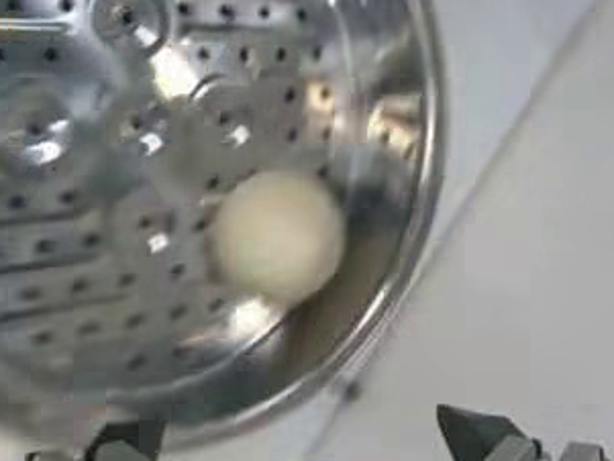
The direct distance between the surface at (474, 56) and the steamer @ (107, 147) works out to 44 centimetres.
The z-distance from the camera to the surface at (209, 264) is 38 centimetres.
From the surface at (457, 180) to the surface at (27, 149) it is 45 centimetres.
The distance from the surface at (139, 141) to the surface at (280, 243) is 9 centimetres.
Given the surface at (457, 180) and the steamer @ (107, 147), the farther one from the lens is the surface at (457, 180).
In camera coordinates, the surface at (27, 149) has a depth of 32 centimetres.
As the crow flies, the surface at (604, 366) to the surface at (209, 264) is 29 centimetres.
The estimated depth of the surface at (604, 366) from the camera is 47 centimetres.
